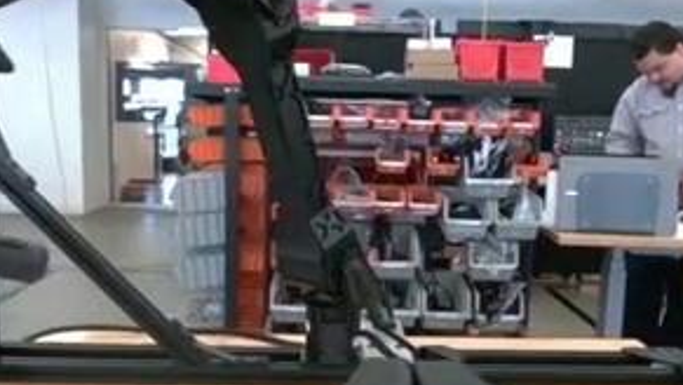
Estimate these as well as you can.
Depth of the point at x=639, y=289 from the viewer? 2.46 metres.
How far is the point at x=644, y=360 from the point at x=494, y=151? 1.57 metres.
closest to cam between the point at x=407, y=181 and the point at x=644, y=360? The point at x=644, y=360.
Tell me the distance from the viewpoint to the point at x=484, y=59. 2.41 metres.
Along the viewing direction, how far away is the point at x=461, y=170? 2.30 metres.
Say the depth of the point at x=299, y=231. 0.73 metres.
how far away is the point at x=494, y=151 from the camera in this shot 2.33 metres.
